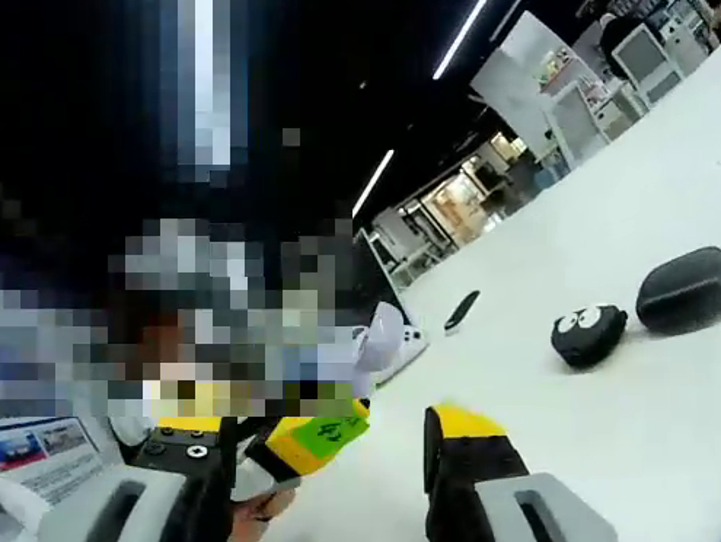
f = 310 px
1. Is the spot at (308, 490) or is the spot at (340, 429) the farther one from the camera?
the spot at (308, 490)
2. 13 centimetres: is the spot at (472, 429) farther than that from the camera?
no
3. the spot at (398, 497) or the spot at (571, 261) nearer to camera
the spot at (398, 497)
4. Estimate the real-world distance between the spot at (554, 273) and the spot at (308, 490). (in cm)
44.8 centimetres
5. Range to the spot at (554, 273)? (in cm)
38.8 centimetres
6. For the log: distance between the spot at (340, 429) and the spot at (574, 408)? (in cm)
17.1 centimetres
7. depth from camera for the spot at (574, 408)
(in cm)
16.5 centimetres
